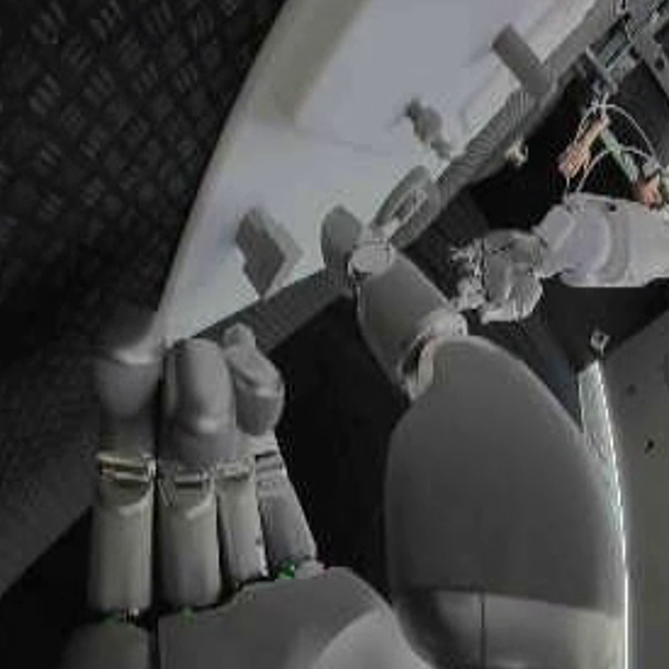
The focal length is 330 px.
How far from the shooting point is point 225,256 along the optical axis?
141mm

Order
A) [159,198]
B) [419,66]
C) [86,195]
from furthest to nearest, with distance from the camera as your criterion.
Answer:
[419,66], [159,198], [86,195]

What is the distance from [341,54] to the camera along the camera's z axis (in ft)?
0.249

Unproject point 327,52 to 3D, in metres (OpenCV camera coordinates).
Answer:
(-0.001, -0.059, 0.074)

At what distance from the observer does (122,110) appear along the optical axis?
0.195 feet

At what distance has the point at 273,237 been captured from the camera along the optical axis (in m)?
0.125

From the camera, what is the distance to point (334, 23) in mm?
70

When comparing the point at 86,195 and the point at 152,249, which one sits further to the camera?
the point at 152,249

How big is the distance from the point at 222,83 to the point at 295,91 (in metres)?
0.020

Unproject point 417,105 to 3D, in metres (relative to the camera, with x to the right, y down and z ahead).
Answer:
(0.037, -0.083, 0.133)

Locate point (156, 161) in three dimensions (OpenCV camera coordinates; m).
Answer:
(-0.049, -0.040, 0.079)

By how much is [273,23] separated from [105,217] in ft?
0.205

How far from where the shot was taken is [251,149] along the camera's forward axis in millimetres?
102

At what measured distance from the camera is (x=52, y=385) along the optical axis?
9.4 centimetres

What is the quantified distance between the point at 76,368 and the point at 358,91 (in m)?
0.130

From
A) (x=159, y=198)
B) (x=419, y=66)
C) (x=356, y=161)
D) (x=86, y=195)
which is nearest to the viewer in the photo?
(x=86, y=195)

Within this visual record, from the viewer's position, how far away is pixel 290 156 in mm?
123

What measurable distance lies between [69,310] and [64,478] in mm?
119

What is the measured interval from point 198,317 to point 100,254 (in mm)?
80

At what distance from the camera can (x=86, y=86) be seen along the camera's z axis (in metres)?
0.048

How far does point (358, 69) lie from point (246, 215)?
0.064 metres

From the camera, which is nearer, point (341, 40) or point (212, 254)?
point (341, 40)

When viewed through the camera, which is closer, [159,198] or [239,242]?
[159,198]
